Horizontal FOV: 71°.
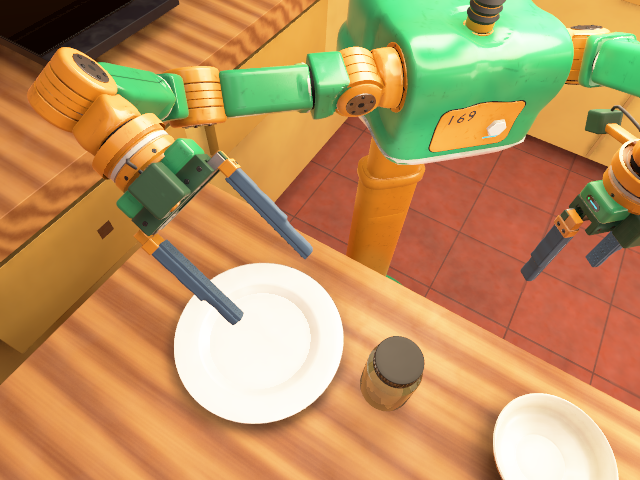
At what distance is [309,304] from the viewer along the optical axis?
731 millimetres

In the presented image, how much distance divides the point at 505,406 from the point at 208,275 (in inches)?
19.71

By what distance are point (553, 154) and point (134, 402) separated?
2302 mm

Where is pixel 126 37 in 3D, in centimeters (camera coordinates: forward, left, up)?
(101.5, 43.7, 45.8)

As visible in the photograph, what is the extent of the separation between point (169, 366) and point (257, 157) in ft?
3.457

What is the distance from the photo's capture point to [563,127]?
212.9cm

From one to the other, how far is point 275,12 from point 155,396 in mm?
1016

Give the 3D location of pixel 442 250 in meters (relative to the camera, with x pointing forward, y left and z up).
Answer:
(1.938, -0.528, -0.045)

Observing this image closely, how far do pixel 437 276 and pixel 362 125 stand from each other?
93.5cm

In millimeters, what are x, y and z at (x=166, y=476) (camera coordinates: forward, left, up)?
(599, 205, -315)

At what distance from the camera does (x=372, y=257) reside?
1.329 meters

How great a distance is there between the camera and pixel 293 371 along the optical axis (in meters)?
0.679

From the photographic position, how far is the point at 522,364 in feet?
2.316

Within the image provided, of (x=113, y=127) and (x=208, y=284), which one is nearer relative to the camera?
(x=113, y=127)

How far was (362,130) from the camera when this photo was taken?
2.333 meters

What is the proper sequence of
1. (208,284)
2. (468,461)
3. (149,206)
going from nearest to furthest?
1. (149,206)
2. (208,284)
3. (468,461)

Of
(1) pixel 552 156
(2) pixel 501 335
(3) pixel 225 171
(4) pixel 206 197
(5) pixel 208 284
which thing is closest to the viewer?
(3) pixel 225 171

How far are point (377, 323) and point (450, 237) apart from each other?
134.2 cm

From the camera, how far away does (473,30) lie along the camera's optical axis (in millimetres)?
616

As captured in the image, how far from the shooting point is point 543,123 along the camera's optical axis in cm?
216.8

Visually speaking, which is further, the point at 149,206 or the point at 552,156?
the point at 552,156

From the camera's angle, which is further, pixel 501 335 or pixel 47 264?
pixel 501 335

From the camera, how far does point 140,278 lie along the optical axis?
0.761 meters
